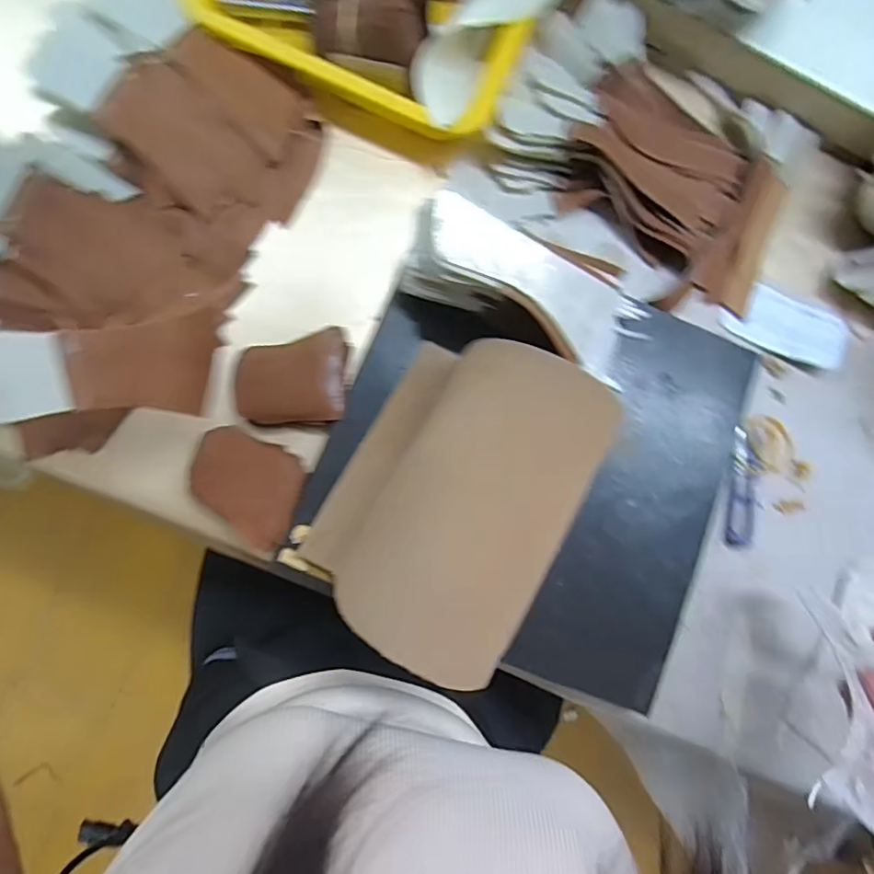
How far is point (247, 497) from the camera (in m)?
0.40
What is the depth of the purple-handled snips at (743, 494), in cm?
44.9
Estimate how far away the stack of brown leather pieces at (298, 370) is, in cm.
41.4
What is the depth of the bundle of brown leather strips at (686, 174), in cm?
44.5
